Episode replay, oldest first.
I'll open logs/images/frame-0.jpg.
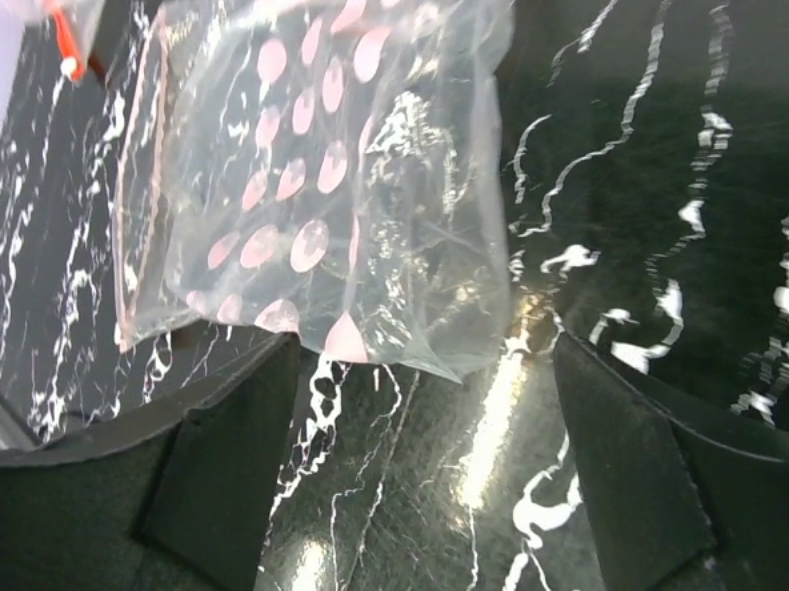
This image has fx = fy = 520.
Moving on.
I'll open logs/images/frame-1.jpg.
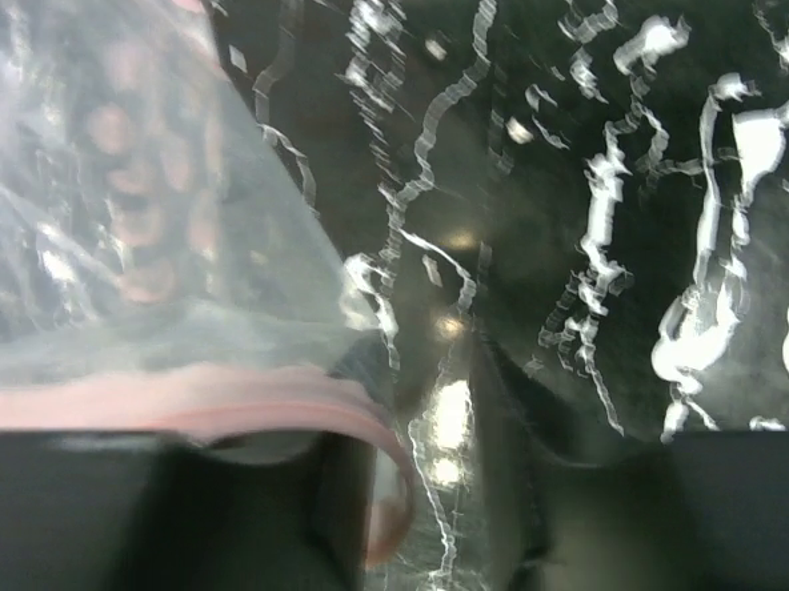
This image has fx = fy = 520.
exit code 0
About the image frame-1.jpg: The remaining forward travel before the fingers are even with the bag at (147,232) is 0.12 metres.
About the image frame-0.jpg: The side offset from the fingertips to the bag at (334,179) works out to 0.05 metres to the left.
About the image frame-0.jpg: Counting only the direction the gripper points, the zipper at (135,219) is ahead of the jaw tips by 0.21 metres.
